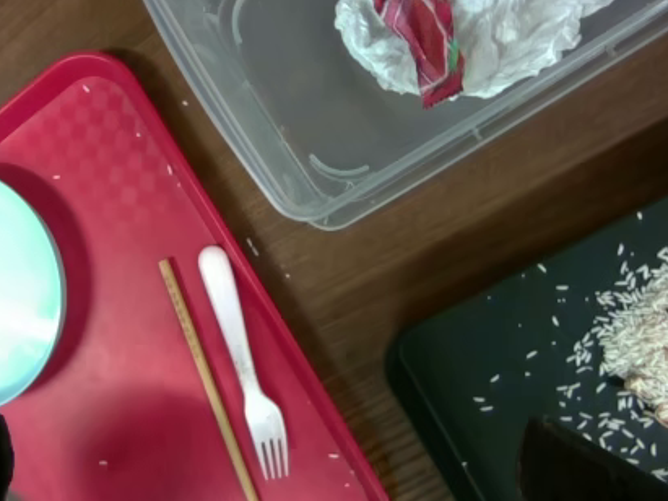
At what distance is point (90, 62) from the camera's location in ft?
1.159

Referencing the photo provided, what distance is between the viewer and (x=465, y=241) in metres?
0.345

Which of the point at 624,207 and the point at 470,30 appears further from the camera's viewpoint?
the point at 624,207

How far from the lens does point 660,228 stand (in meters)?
0.333

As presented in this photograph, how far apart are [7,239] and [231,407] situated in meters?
0.213

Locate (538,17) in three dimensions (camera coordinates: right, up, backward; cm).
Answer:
(11.1, 12.8, -30.3)

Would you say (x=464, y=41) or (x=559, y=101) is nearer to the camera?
(x=464, y=41)

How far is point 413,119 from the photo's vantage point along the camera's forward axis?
0.343 meters

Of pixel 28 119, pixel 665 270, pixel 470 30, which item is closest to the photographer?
pixel 470 30

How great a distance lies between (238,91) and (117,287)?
6.45 inches

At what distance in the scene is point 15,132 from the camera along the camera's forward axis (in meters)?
0.372

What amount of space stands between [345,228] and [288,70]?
4.40 inches

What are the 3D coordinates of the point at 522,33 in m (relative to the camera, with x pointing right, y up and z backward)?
(0.102, 0.119, -0.302)

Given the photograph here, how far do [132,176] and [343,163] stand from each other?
151 mm

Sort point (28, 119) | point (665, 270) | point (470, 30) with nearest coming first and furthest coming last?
1. point (470, 30)
2. point (665, 270)
3. point (28, 119)

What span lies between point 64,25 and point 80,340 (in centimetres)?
23.7

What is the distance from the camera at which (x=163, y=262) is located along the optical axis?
0.360 metres

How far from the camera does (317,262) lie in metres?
0.355

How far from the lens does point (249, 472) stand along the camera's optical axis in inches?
14.25

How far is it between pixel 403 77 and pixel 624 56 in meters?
0.131

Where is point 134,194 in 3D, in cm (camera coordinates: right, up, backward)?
(-14.4, 4.0, -36.4)

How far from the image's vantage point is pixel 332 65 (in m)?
0.347

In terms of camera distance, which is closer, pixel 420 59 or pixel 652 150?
pixel 420 59
